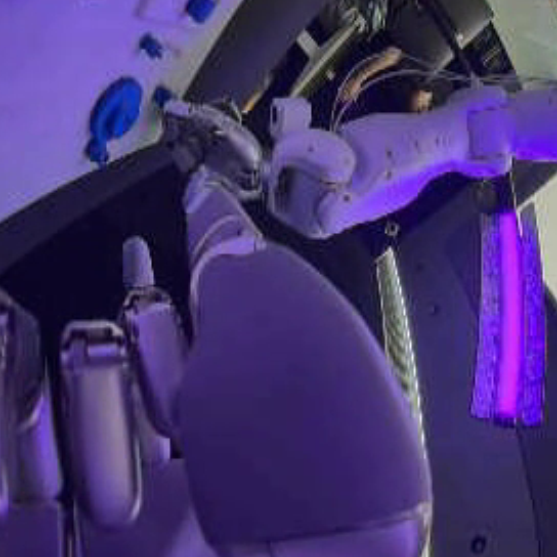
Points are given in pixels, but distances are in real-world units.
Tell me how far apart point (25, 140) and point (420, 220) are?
2956 mm

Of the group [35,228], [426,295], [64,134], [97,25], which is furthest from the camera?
[426,295]

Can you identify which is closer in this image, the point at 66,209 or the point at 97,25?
the point at 97,25

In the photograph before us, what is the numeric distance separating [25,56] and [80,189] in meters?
0.21

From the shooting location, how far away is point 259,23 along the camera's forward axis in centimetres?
36.8

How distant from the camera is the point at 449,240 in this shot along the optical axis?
7.226 ft

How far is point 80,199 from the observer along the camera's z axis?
0.967 ft

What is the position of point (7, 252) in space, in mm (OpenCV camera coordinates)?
(-287, -27, 201)

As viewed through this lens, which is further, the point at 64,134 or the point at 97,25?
the point at 64,134

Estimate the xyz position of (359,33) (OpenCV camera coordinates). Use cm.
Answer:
(52.8, -112.9, 138.9)

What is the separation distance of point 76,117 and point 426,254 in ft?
8.51

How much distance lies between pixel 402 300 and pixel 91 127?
228.5cm

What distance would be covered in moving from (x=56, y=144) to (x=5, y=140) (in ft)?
0.20

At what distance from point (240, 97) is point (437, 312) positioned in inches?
73.08

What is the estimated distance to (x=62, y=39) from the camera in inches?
4.44

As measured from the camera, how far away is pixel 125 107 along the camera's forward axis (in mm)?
216

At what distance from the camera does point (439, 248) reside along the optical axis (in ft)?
7.33

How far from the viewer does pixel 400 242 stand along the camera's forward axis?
8.610ft

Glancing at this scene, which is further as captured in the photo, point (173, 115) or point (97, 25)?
point (173, 115)

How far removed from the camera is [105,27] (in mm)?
140

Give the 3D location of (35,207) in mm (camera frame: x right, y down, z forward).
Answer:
(-243, -63, 206)

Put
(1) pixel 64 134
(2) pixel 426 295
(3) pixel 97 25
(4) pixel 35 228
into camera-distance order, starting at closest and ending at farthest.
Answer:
(3) pixel 97 25 < (1) pixel 64 134 < (4) pixel 35 228 < (2) pixel 426 295

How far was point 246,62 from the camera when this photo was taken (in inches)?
18.36
